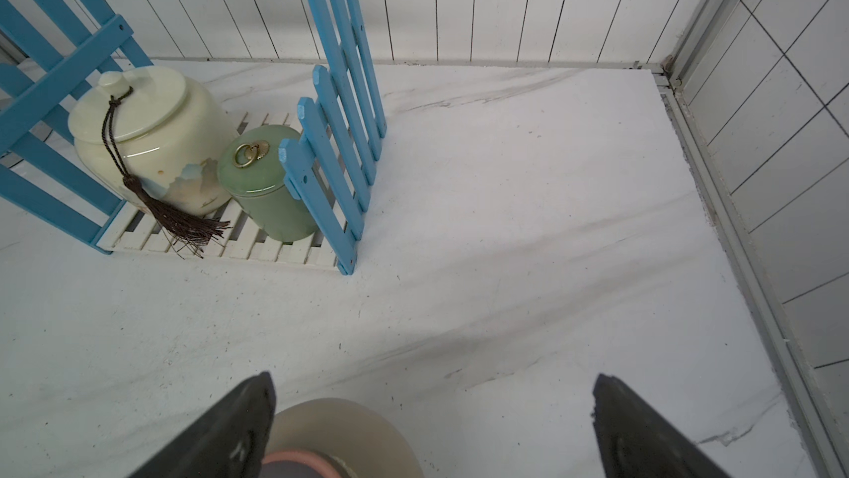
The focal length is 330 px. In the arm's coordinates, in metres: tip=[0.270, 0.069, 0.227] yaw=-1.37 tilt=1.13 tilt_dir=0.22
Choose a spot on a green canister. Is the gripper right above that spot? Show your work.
Green canister: pixel (251, 172)
Going straight down, the gripper lands at: (444, 454)
Gap right in the image ~ -0.165 m
Gap up in the image ~ 0.178 m
Image right, in the arm's axes = (cos(yaw), sin(yaw)) = (cos(-1.37), sin(-1.37)) = (0.199, -0.980)
Image up, in the arm's axes = (-sin(yaw), cos(yaw)) = (0.980, 0.199)
Move = gap right * image right + gap up * image up = -0.165 * (0.199, -0.980) + 0.178 * (0.980, 0.199) = (0.142, 0.197) m
Target = tip + move = (0.270, 0.069) + (0.142, 0.197) = (0.412, 0.266) m
Length of the move = sqrt(0.142**2 + 0.197**2) = 0.243 m
Lined up (within 0.02 m)? 0.243 >= 0.02, so no
